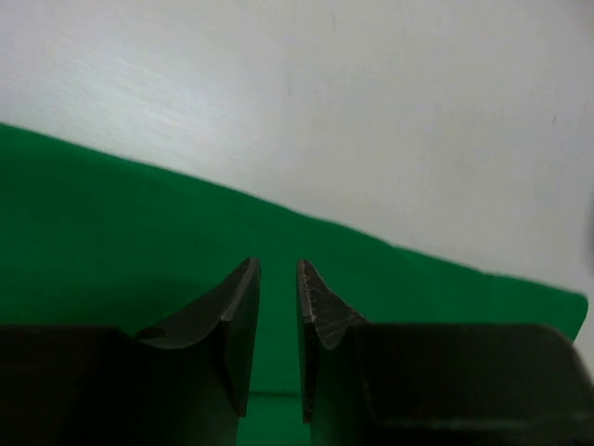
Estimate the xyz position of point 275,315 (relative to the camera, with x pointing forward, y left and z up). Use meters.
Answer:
(0.247, 0.010, -0.060)

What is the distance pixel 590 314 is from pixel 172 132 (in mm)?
568

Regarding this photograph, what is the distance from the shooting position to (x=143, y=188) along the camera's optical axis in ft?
0.662

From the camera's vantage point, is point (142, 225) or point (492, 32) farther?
point (492, 32)

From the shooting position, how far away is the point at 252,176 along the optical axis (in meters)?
0.236

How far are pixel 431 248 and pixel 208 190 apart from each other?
0.677 ft

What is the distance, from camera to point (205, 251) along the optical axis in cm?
22.1

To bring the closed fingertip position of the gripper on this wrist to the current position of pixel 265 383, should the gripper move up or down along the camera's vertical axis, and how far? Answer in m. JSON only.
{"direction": "down", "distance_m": 0.090}

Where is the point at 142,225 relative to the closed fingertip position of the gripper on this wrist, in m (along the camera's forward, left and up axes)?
(0.054, 0.077, 0.017)

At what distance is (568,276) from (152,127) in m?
0.499

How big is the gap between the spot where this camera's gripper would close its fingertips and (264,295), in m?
0.098

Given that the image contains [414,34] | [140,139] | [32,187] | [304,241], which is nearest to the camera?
[32,187]

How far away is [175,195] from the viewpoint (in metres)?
0.211

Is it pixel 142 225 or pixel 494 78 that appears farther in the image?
pixel 494 78

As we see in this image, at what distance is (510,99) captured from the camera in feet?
1.188

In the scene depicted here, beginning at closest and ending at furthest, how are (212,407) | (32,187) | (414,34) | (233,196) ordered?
1. (212,407)
2. (32,187)
3. (233,196)
4. (414,34)

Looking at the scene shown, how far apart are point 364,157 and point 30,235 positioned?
0.716 ft

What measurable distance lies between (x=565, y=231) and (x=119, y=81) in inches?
19.50

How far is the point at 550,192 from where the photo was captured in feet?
1.353

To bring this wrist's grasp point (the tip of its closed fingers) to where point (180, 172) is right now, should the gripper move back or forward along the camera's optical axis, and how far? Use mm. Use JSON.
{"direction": "forward", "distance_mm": 63}

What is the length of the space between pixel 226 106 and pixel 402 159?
152 mm

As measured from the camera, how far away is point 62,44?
7.10 inches

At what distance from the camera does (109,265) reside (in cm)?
19.6

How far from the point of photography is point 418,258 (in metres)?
0.313

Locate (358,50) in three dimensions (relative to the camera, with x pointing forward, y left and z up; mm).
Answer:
(268, -51, 130)

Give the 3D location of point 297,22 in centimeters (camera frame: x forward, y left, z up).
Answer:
(24.2, -0.5, 13.6)

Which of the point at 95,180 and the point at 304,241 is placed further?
the point at 304,241
